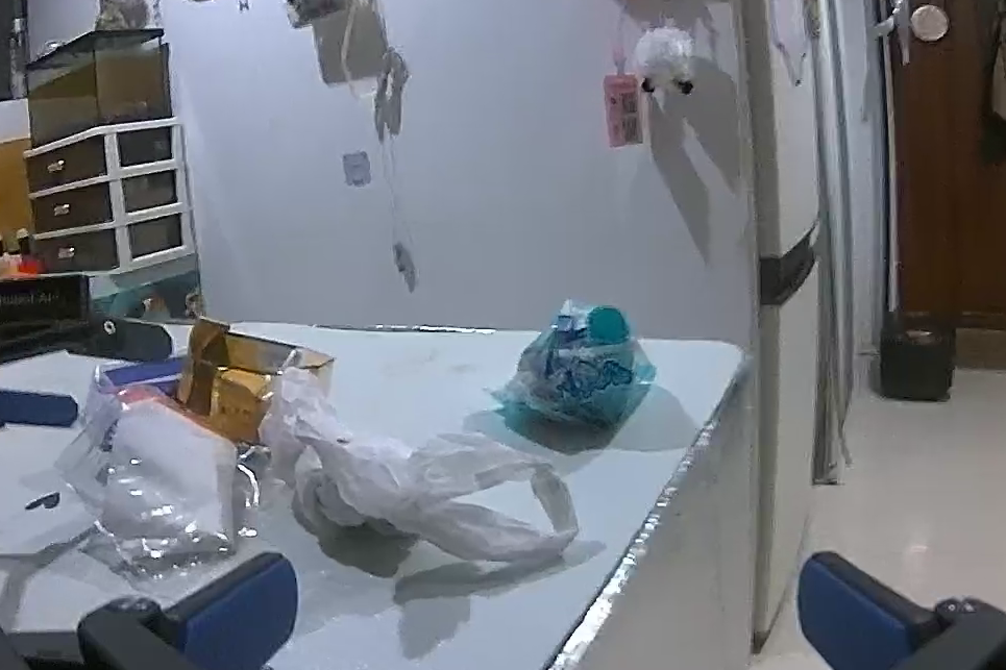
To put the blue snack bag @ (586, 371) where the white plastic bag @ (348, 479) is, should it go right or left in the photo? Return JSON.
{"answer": "left"}
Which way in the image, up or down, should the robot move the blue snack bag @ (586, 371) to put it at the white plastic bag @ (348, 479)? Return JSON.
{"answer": "down"}
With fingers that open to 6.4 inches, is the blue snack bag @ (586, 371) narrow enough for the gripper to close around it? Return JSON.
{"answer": true}
